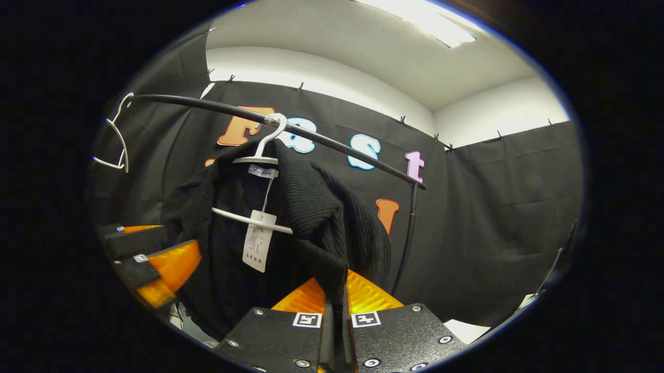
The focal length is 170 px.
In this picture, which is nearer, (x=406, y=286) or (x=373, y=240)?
(x=373, y=240)

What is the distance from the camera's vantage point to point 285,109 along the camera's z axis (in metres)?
0.851

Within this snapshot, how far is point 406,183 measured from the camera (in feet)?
3.188

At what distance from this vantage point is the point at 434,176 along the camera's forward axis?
107.9cm

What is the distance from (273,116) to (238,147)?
0.274 feet

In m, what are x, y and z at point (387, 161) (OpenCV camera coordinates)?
(0.328, -0.201, 0.965)

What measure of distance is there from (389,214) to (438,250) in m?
0.611

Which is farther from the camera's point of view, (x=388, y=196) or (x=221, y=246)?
(x=388, y=196)

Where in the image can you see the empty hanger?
(116,140)

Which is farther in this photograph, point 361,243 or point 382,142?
point 382,142

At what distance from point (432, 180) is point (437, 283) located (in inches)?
36.45

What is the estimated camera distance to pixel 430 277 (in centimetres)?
95.6

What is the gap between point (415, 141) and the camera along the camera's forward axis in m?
1.071

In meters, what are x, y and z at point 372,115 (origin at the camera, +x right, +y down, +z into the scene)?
(0.264, -0.569, 0.996)

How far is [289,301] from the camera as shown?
83 mm

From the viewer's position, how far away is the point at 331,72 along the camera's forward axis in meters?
1.434

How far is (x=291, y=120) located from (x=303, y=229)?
35.58 inches

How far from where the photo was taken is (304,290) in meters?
0.099
